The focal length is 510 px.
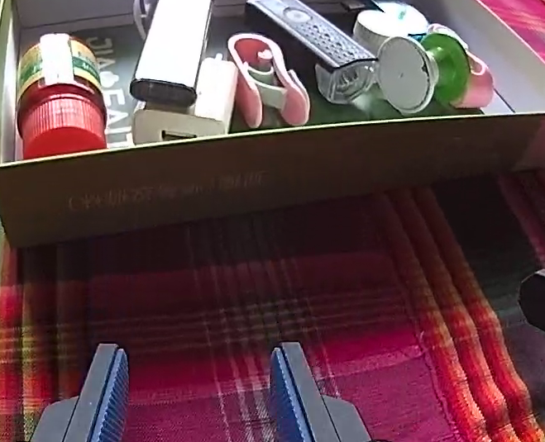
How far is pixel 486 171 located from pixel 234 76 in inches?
4.32

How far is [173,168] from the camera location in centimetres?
13.9

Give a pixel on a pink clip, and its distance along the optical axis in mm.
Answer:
(267, 71), 201 mm

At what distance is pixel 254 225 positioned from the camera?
0.17m

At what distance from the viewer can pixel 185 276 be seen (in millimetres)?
150

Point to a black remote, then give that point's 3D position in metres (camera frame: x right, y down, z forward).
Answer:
(308, 42), at (0.017, -0.074, 0.203)

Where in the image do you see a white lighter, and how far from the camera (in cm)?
(172,42), 16.9 cm

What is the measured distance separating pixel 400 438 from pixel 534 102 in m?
0.18

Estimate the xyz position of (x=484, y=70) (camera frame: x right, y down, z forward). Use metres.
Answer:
(0.101, -0.070, 0.219)

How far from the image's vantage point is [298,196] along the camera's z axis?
0.17m

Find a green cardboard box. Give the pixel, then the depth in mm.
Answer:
(263,178), 155 mm

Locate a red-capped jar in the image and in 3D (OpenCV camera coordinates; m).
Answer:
[60, 83], at (-0.066, -0.044, 0.148)

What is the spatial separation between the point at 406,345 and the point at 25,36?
21.7cm

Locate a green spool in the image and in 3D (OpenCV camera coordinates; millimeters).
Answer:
(432, 67), at (67, -62, 197)

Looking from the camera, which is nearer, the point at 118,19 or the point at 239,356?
the point at 239,356

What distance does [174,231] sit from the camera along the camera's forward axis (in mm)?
159

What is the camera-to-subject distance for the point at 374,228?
175mm

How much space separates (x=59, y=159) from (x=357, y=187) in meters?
0.10

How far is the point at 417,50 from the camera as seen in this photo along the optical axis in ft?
0.64

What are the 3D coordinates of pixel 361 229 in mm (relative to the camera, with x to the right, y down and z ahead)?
(31, 3, 174)

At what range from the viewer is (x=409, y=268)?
0.545ft

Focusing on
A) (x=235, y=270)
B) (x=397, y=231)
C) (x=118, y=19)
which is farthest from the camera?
(x=118, y=19)

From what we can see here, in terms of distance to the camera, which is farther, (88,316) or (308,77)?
(308,77)
